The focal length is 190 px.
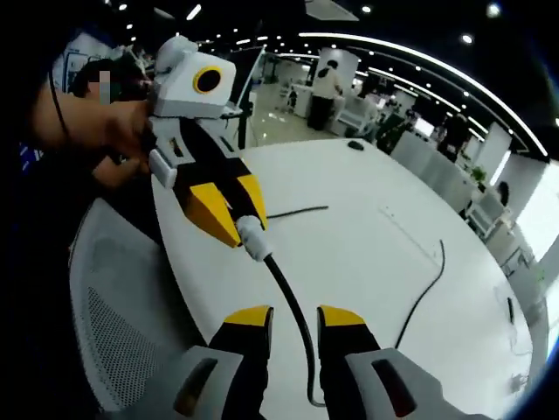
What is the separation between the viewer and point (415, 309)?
12.05 inches

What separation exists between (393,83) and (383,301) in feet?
11.83

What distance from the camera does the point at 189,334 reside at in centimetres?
21.4

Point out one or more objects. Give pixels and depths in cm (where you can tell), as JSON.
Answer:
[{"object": "gland", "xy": [249, 234], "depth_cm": 12.0}, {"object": "cable", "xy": [301, 326]}]

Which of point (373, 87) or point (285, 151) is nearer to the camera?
point (285, 151)

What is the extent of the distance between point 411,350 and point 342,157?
76.2 centimetres

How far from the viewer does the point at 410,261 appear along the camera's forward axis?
0.41 m

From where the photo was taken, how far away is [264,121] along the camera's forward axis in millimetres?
3204

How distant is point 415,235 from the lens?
48.9 centimetres

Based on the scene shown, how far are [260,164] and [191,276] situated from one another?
1.365 feet

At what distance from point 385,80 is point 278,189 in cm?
337.0

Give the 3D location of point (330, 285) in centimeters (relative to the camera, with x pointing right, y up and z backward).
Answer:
(8.1, -12.8, -32.6)

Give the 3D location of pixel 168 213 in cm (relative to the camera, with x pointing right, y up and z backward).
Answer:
(-27.5, 1.0, -36.3)

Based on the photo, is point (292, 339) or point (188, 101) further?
point (292, 339)

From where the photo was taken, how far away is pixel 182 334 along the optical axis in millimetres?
210

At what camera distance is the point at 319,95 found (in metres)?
2.92

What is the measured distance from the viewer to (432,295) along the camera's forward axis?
13.29 inches

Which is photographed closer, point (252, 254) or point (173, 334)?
point (252, 254)
